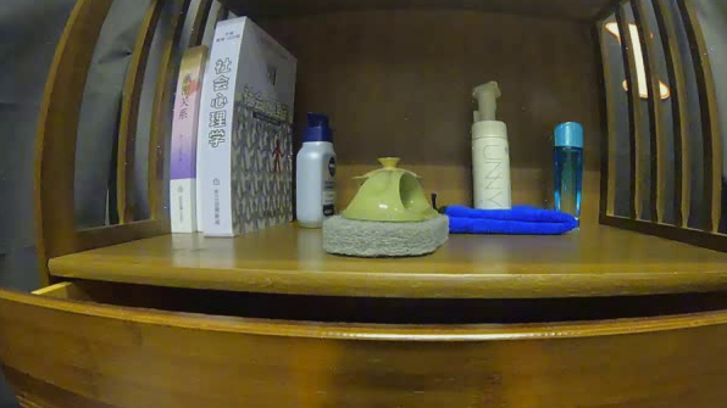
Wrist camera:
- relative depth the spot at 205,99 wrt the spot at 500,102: -6 inches
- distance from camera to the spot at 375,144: 21 inches
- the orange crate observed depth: Not found
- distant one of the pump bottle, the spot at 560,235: The pump bottle
